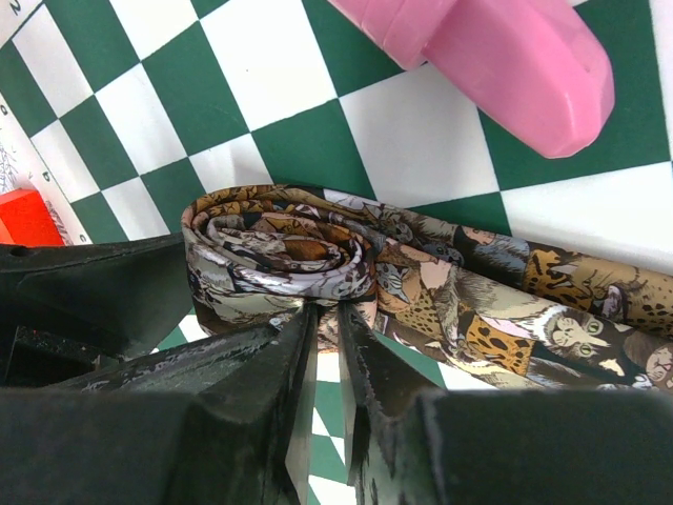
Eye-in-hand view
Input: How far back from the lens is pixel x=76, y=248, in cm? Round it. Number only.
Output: 17
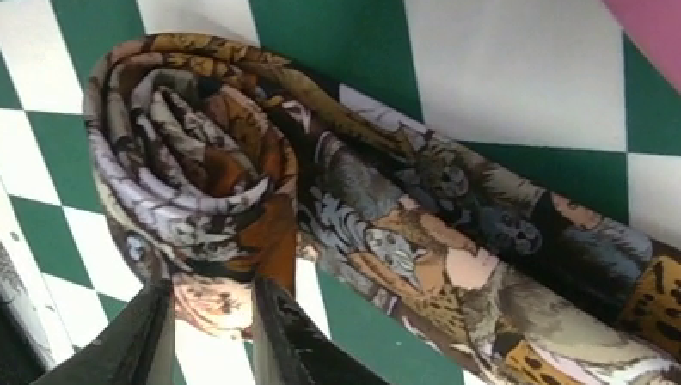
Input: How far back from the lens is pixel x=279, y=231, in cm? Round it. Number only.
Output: 15
